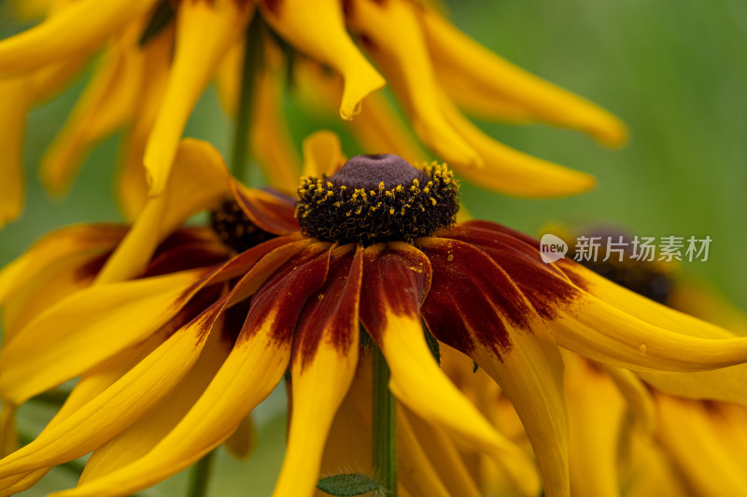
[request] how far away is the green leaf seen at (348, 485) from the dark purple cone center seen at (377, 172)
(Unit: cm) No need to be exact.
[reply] Approximately 4 centimetres
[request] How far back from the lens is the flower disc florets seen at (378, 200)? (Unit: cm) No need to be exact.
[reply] Approximately 18 centimetres
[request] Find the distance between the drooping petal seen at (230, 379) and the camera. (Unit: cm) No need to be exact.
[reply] Approximately 16 centimetres
